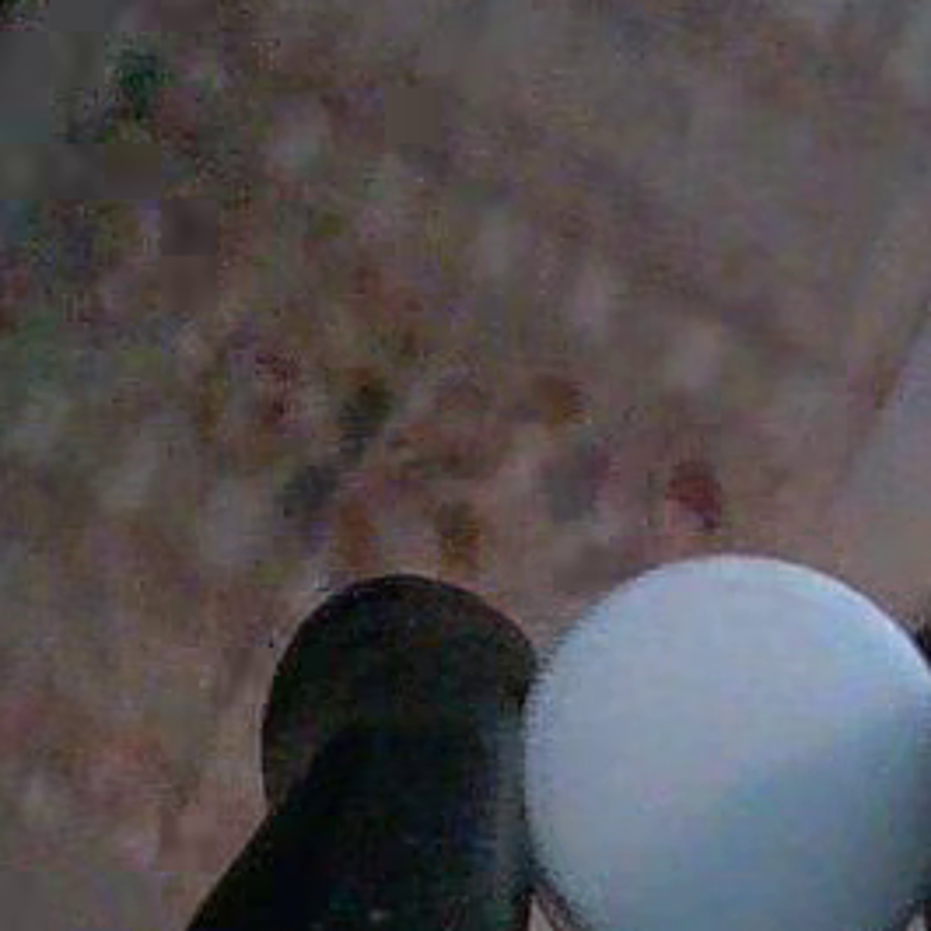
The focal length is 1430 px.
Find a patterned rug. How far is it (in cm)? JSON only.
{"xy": [551, 117], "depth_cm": 68.1}
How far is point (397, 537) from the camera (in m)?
0.704
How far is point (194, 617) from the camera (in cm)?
71.4
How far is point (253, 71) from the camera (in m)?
0.690
